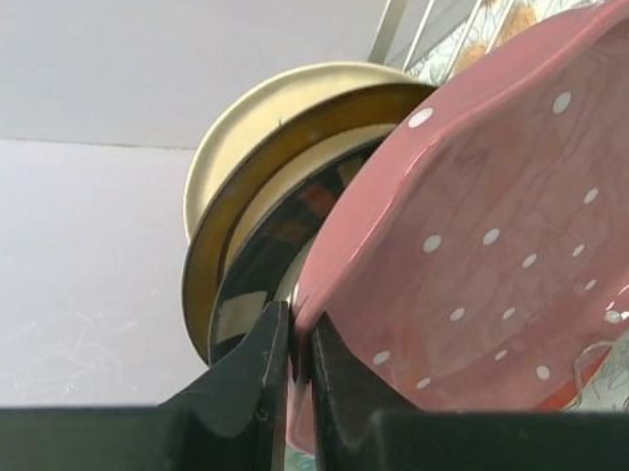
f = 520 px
Which is the far one, the spot at pixel (544,199) or the spot at pixel (81,426)?
the spot at pixel (544,199)
What's the depth of the spot at pixel (19,284) in this frame?
~43 cm
From where the camera stands, is the spot at pixel (137,299) or the spot at pixel (376,341) closer?
the spot at pixel (376,341)
Determine whether the spot at pixel (9,76) is positioned at a distance of less than 80 cm from the camera.
yes
Camera distance of the spot at pixel (568,248)?
~21 cm
dist the spot at pixel (9,76) to the spot at pixel (19,284)?
~17 cm
